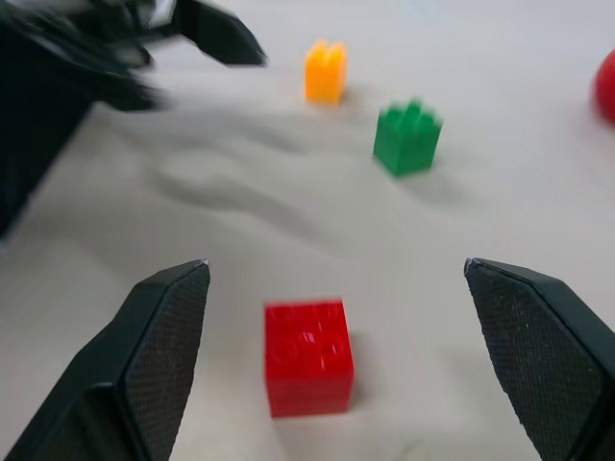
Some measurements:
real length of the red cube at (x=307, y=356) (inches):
2
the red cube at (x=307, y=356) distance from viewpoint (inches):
5
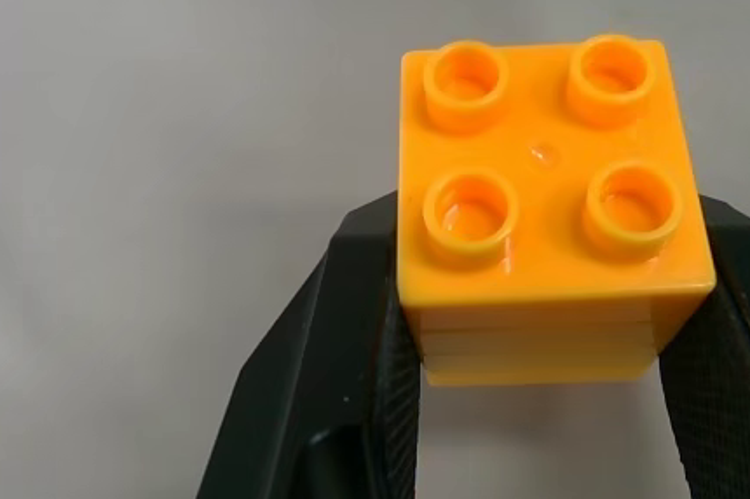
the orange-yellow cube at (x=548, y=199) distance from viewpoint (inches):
3
